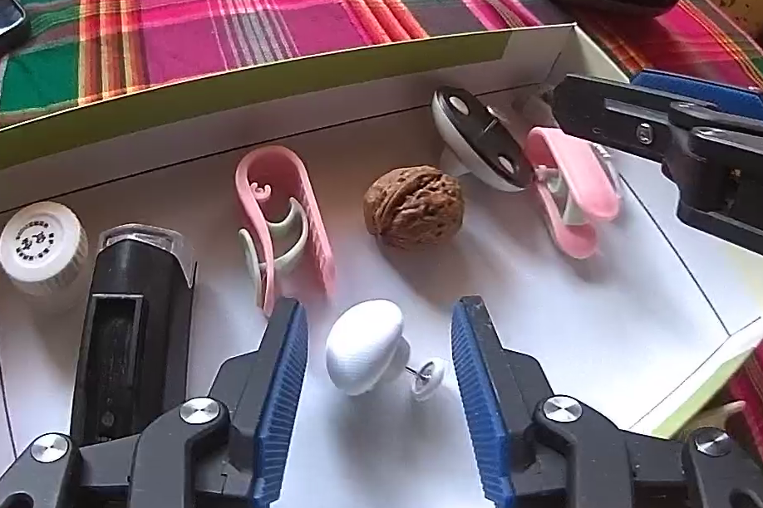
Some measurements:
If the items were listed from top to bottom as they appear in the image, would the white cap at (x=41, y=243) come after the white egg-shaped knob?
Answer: No
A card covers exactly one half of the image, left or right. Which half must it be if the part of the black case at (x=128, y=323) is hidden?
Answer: Left
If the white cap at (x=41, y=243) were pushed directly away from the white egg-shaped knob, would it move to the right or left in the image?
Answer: Left
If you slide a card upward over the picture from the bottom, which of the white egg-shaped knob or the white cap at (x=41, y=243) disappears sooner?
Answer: The white egg-shaped knob
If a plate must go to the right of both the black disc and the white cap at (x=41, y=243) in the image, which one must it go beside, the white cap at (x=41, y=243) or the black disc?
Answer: The black disc
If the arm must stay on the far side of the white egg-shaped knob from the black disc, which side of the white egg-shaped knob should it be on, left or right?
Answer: Left
